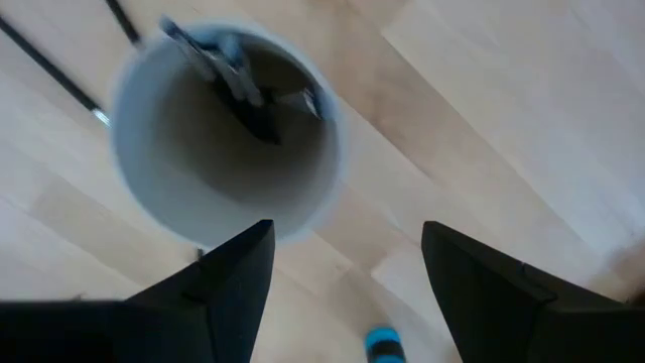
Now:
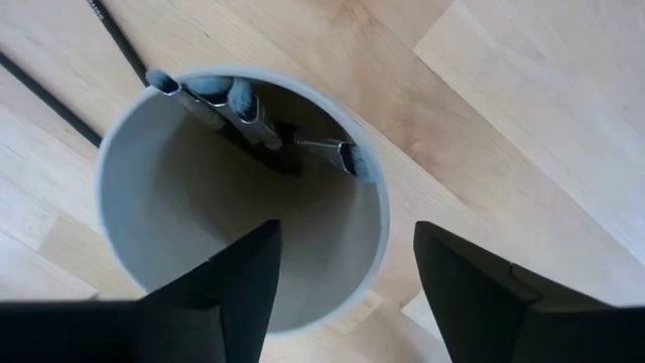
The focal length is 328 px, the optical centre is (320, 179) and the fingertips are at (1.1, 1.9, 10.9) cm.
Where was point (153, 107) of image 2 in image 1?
[160, 54]
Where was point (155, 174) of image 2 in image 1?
[157, 125]
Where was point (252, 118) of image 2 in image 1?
[240, 67]
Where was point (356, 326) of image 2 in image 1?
[326, 287]
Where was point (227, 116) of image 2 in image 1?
[219, 68]
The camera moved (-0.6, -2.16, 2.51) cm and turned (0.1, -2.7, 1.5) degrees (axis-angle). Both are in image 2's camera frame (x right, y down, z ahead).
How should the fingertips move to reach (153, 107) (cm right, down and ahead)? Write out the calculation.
Match in image 1: (160, 54)
Lens distortion: small
Corrected for the turn = (160, 54) rotated by (-0.1, 2.7, -1.5) degrees = (176, 61)
Disparity in y = 61 - 107 = -46 px
Pixels from centre = 61 - 179 = -118 px
Depth = (focal length × move down - pixels from centre × move ahead) / disparity = (328 × (-2.16) - (-118) × 2.51) / (-46) = (-708.48 - (-296.18)) / (-46) = -412.3 / (-46) = 9.0 cm
Right of the camera = (x - centre x) × depth / focal length = (153 - 320) × 9.0 / 328 = -4.6 cm
Down from the camera = (y - centre y) × depth / focal length = (107 - 179) × 9.0 / 328 = -2.0 cm
From the fingertips = (right, down, depth) - fingertips = (-4.6, -2.0, 9.0) - (1.1, 1.9, 10.9) = (-5.7, -3.9, -1.9) cm
Between the fingers? no
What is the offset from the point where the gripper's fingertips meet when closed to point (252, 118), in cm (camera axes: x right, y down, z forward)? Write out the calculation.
Match in image 1: (240, 67)
Lens distortion: small
Corrected for the turn = (240, 67) rotated by (-0.1, 2.7, -1.5) degrees = (253, 71)
Disparity in y = 71 - 118 = -47 px
Pixels from centre = 71 - 179 = -108 px
Depth = (focal length × move down - pixels from centre × move ahead) / disparity = (328 × (-2.16) - (-108) × 2.51) / (-47) = (-708.48 - (-271.08)) / (-47) = -437.4 / (-47) = 9.3 cm
Right of the camera = (x - centre x) × depth / focal length = (252 - 320) × 9.3 / 328 = -1.9 cm
Down from the camera = (y - centre y) × depth / focal length = (118 - 179) × 9.3 / 328 = -1.7 cm
From the fingertips = (right, down, depth) - fingertips = (-1.9, -1.7, 9.3) - (1.1, 1.9, 10.9) = (-3.0, -3.6, -1.6) cm
Between the fingers? no
